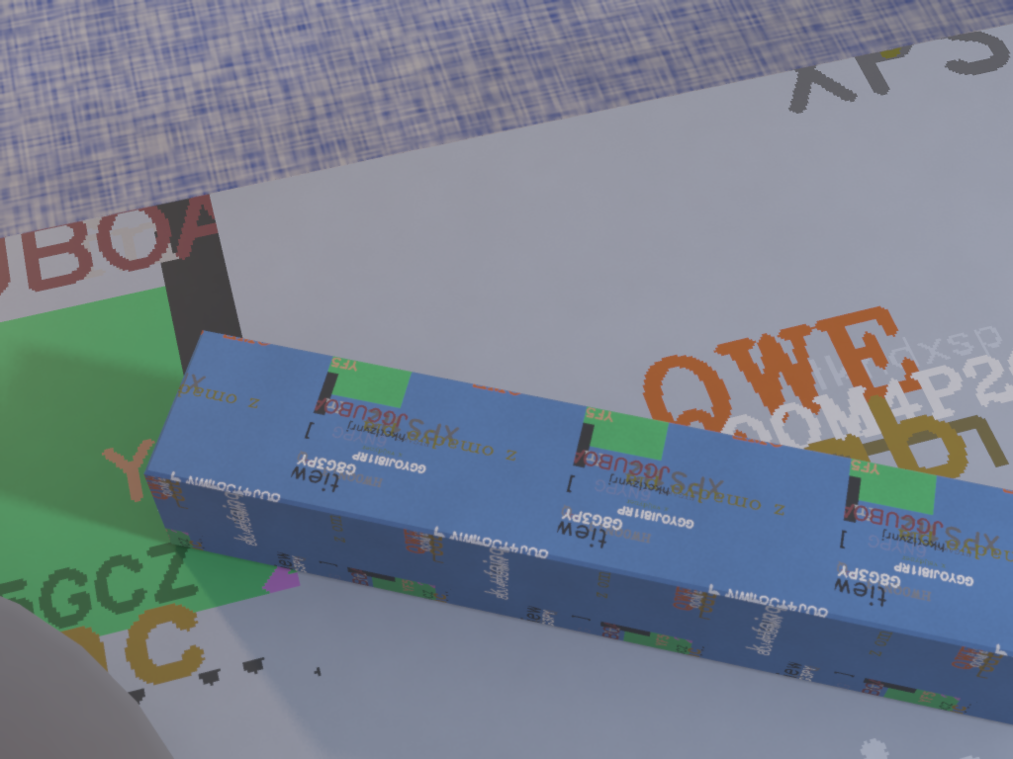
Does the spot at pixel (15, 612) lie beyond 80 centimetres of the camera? No.
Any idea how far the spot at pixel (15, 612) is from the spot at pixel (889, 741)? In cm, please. Approximately 19.9 centimetres.
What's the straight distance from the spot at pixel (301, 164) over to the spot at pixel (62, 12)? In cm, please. Approximately 29.4 centimetres.
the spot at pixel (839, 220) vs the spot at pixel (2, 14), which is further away The spot at pixel (2, 14).
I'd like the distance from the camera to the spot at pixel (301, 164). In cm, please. Approximately 132.9 centimetres.
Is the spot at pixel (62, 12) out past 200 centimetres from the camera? No.
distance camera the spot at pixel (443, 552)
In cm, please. Approximately 34.8 centimetres.
